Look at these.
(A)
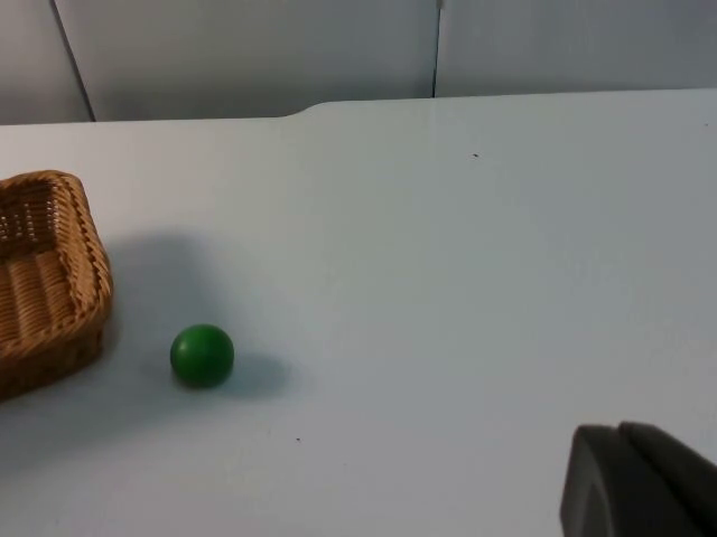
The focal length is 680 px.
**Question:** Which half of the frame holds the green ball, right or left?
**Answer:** left

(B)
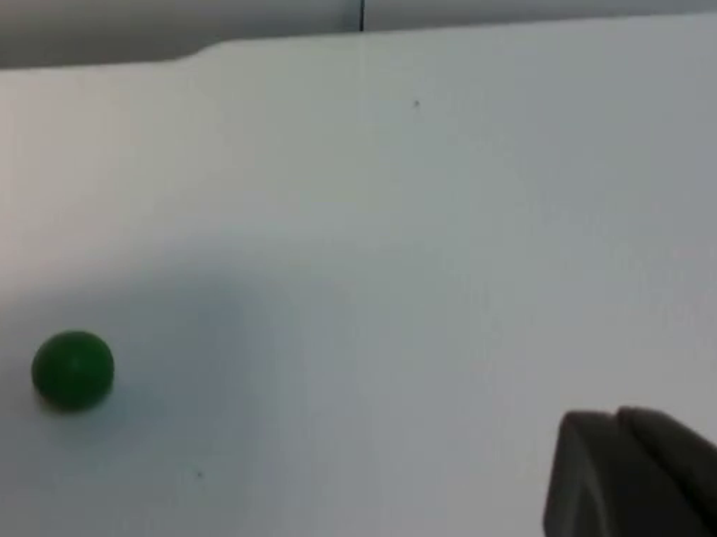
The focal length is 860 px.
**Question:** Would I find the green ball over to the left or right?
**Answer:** left

